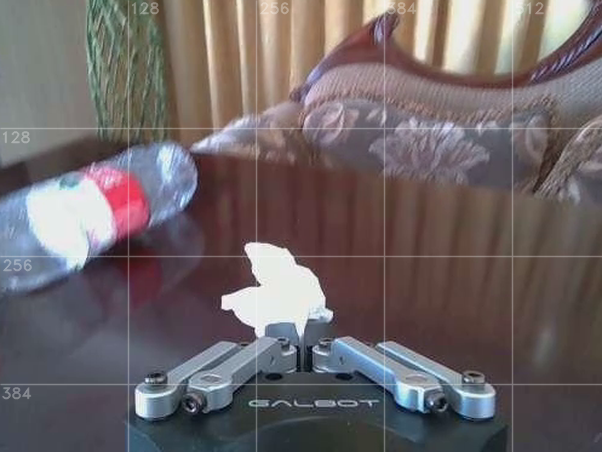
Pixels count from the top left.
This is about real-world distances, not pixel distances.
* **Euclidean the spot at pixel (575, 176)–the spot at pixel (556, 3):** 941 millimetres
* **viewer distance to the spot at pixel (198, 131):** 2658 millimetres
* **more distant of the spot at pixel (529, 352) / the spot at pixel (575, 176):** the spot at pixel (575, 176)
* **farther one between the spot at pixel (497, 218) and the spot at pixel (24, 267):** the spot at pixel (497, 218)
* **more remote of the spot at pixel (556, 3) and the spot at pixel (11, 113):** the spot at pixel (11, 113)
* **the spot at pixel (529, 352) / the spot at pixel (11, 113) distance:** 2637 millimetres
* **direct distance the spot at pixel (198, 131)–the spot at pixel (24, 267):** 2475 millimetres
